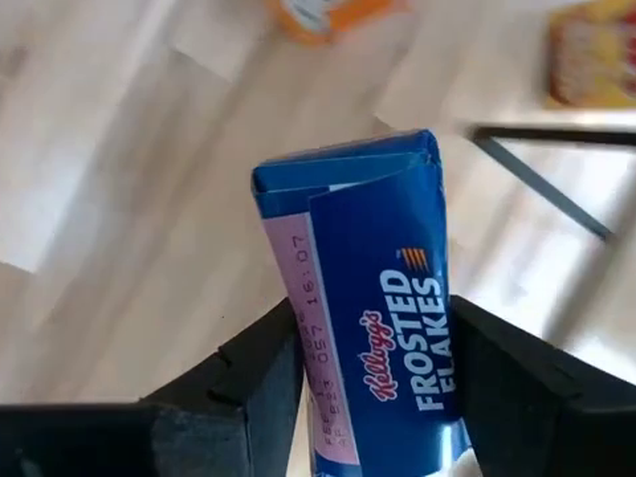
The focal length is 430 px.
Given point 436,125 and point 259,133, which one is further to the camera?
point 436,125

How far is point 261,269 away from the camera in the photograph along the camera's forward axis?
0.926ft

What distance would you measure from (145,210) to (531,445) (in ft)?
0.765

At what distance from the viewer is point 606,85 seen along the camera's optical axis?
0.889 feet

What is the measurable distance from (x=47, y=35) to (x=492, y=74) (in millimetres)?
273

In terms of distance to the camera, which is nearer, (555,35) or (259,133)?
(259,133)

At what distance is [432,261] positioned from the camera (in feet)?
0.260

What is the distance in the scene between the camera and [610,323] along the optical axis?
392 millimetres

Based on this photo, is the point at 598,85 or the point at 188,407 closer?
the point at 188,407

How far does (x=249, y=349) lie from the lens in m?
0.076

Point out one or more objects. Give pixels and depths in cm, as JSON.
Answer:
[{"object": "tabletop", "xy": [80, 159], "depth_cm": 23.3}, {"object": "blue cereal box", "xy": [370, 318], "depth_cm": 8.0}]

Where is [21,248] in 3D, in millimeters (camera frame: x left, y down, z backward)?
(158, 5, -235)

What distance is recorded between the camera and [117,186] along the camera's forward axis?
24.2cm

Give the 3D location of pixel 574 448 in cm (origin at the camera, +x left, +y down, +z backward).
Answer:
(-3.3, 2.7, -5.3)

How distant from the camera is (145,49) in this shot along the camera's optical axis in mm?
230

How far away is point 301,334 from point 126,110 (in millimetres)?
199

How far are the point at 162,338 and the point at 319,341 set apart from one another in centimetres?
21.7

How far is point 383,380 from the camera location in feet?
0.271
